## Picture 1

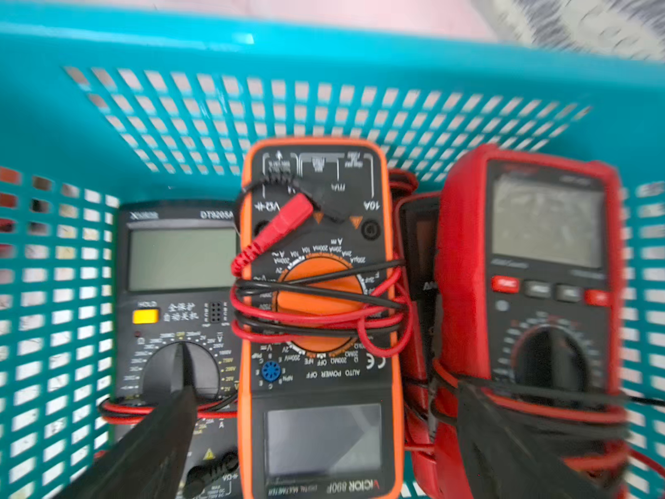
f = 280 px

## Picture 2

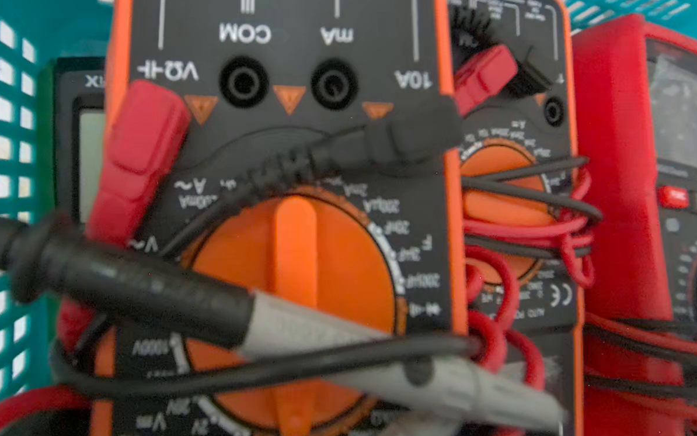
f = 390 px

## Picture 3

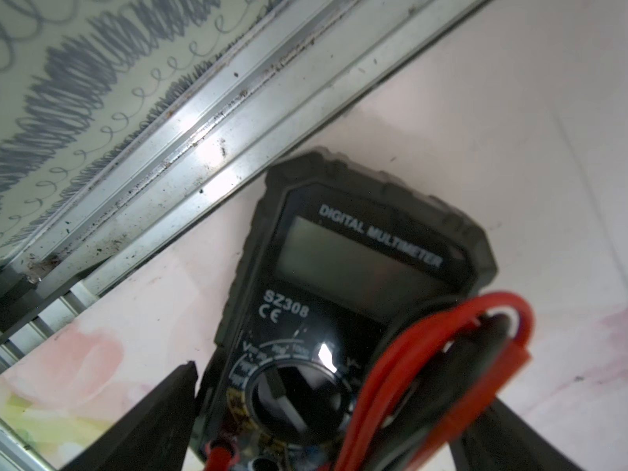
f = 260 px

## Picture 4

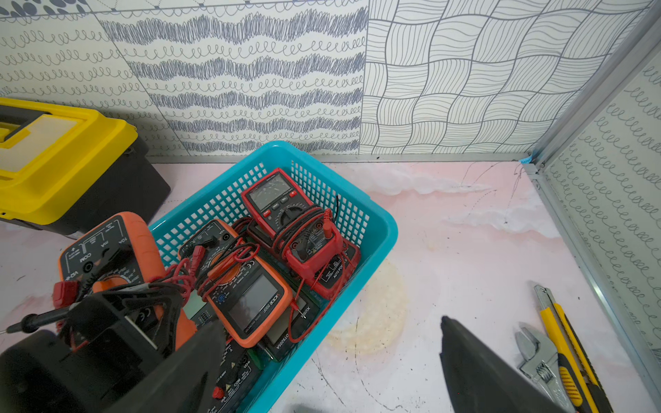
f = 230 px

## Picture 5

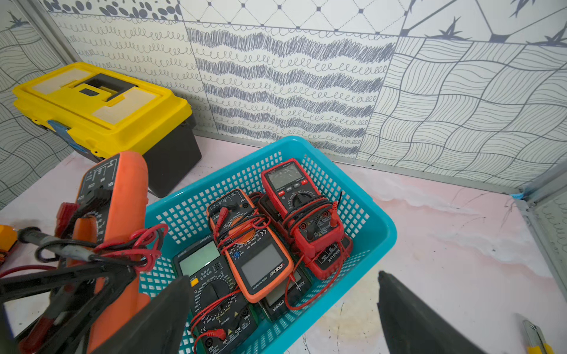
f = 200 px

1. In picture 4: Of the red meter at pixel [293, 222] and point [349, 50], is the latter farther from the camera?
yes
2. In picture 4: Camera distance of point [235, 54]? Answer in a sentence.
From where the picture was taken, point [235, 54] is about 0.384 meters away.
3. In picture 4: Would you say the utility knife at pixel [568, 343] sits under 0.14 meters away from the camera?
no
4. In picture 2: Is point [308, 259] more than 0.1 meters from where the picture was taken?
no
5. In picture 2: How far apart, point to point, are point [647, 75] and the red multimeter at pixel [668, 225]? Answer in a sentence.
Measured in 3D, the distance from point [647, 75] to the red multimeter at pixel [668, 225] is 0.050 meters.
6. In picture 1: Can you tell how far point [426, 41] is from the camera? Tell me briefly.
The distance between the lens and point [426, 41] is 0.121 meters.
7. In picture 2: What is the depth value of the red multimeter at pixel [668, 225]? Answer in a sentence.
The camera is separated from the red multimeter at pixel [668, 225] by 0.159 meters.
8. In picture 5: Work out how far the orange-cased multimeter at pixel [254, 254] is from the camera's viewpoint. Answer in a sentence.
The distance between the lens and the orange-cased multimeter at pixel [254, 254] is 0.302 meters.
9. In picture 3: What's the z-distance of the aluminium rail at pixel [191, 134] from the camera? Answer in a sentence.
The camera depth at the aluminium rail at pixel [191, 134] is 0.130 meters.
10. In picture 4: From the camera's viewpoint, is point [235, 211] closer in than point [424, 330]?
no
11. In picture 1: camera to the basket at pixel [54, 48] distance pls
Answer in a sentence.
The basket at pixel [54, 48] is at a depth of 0.102 meters.
